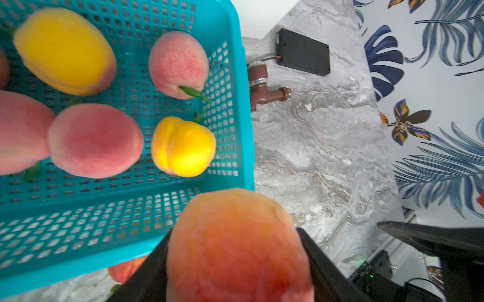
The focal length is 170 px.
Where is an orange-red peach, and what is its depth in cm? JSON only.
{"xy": [94, 135], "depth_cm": 16.2}
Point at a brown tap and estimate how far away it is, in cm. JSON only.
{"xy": [261, 96], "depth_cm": 31.9}
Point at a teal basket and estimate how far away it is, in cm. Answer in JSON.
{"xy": [78, 224], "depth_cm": 17.6}
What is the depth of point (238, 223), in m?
0.068
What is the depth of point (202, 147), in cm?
20.9
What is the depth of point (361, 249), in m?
0.438
